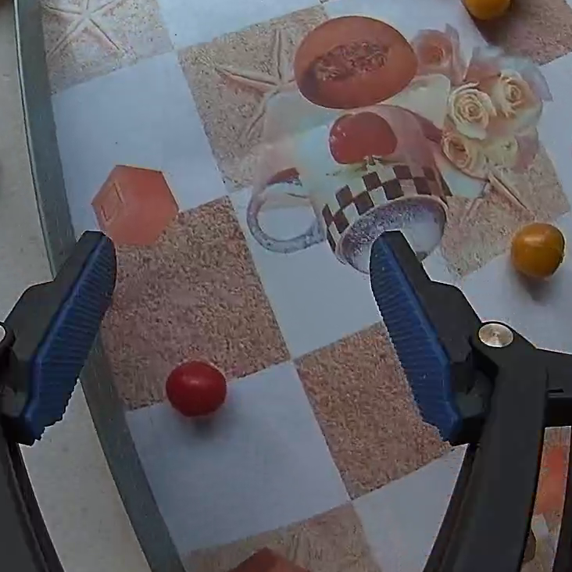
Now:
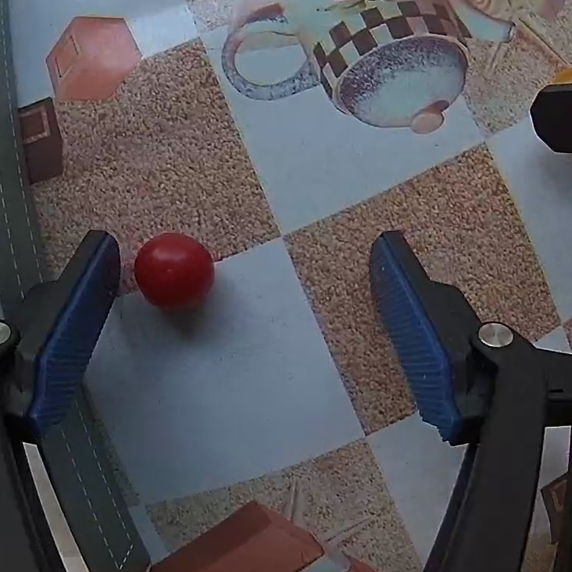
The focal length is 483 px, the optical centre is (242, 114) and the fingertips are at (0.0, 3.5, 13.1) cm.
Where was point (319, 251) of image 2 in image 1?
[321, 370]
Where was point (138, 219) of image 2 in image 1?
[178, 344]
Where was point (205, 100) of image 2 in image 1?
[233, 251]
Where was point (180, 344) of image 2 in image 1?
[208, 440]
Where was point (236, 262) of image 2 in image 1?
[255, 379]
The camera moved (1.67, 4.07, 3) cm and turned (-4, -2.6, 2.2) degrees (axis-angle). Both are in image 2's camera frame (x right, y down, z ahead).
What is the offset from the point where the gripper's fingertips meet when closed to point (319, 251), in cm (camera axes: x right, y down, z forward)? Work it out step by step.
Same point in image 1: (321, 370)
Lens distortion: too large to triangulate
Estimated depth ≈ 12.3 cm
Right of the camera ≈ 2.1 cm
Down from the camera ≈ 3.6 cm
Offset = (right, down, depth) - fingertips = (2.1, 3.6, 12.3) - (0.0, 3.5, 13.1) = (2.1, 0.1, -0.8) cm
Between the fingers? maybe
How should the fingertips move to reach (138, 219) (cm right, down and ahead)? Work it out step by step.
Same point in image 1: (178, 344)
Lens distortion: too large to triangulate
Estimated depth ≈ 12.9 cm
Right of the camera ≈ -2.9 cm
Down from the camera ≈ 2.9 cm
Offset = (right, down, depth) - fingertips = (-2.9, 2.9, 12.9) - (0.0, 3.5, 13.1) = (-2.9, -0.6, -0.2) cm
Between the fingers? maybe
